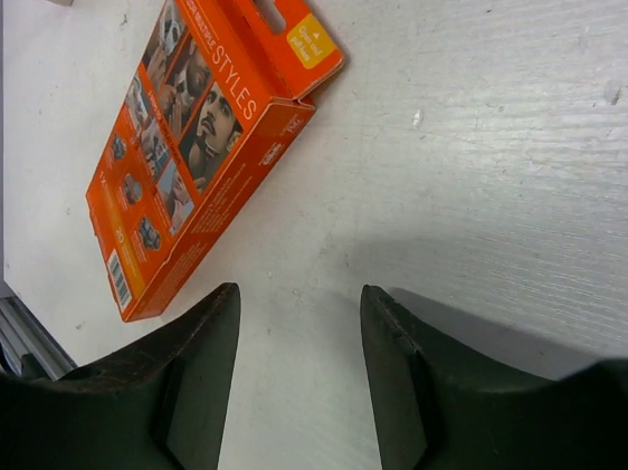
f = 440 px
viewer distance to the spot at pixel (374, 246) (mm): 157
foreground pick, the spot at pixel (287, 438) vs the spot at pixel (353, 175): spot at pixel (353, 175)
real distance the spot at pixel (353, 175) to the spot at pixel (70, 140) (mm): 329
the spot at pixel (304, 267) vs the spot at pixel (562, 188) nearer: spot at pixel (562, 188)
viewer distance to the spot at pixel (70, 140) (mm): 385
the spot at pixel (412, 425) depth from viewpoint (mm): 76
